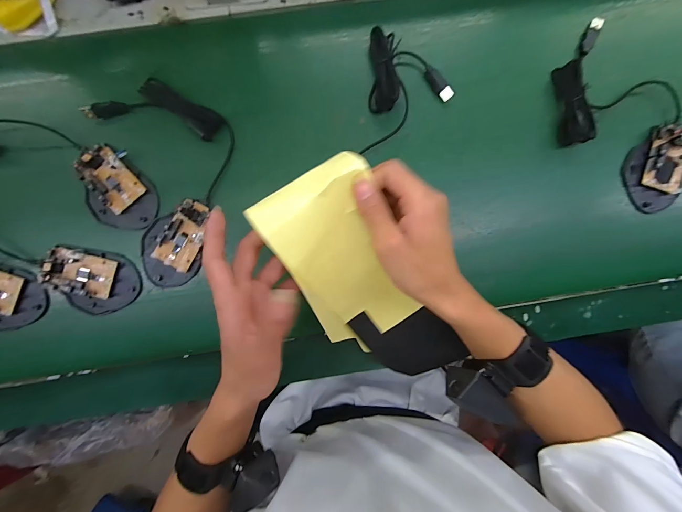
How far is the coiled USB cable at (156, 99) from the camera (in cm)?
36.5
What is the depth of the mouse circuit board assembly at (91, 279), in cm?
36.1
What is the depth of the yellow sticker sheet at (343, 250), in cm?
29.0
